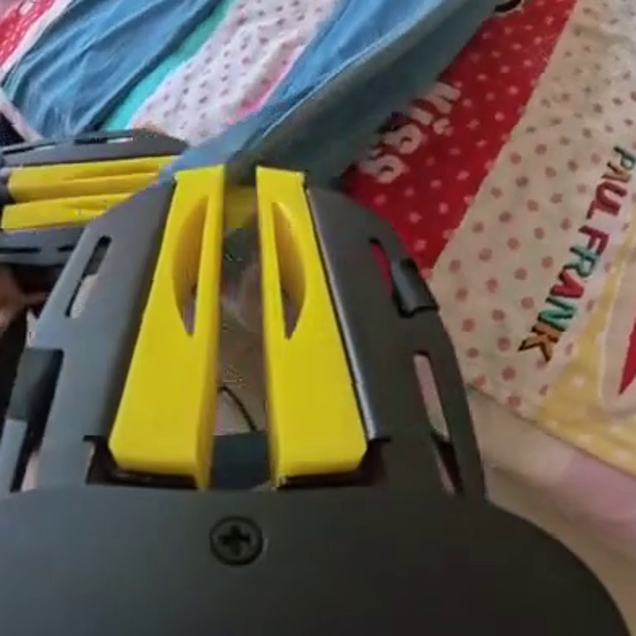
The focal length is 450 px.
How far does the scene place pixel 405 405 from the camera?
0.246 ft

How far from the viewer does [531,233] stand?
28.9 centimetres

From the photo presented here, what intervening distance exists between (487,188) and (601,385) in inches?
5.98

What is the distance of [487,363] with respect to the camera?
28.9cm

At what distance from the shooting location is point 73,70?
1.370 feet

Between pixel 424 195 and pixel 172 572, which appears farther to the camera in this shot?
pixel 424 195

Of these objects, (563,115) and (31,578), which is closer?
(31,578)

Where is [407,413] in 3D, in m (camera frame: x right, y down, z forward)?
(0.014, 0.016, 0.074)

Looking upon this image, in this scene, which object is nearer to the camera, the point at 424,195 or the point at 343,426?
the point at 343,426

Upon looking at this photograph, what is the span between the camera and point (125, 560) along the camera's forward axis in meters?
0.049

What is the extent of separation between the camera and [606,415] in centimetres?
26.7

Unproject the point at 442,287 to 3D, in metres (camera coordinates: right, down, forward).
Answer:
(0.082, -0.018, 0.298)

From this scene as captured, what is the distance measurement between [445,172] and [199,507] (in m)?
0.304

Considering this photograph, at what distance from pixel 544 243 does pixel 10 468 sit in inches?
12.17

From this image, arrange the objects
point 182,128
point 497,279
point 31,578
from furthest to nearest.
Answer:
point 182,128, point 497,279, point 31,578

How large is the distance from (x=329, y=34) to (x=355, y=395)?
397mm

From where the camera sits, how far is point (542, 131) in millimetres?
298

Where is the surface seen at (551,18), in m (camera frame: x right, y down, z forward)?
(0.216, -0.238, 0.312)

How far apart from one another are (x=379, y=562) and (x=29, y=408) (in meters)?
0.056

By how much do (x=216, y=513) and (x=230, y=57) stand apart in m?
0.438

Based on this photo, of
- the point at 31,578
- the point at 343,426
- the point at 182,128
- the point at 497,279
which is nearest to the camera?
the point at 31,578

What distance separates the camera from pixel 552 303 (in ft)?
0.920

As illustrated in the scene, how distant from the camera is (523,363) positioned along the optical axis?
0.282 meters
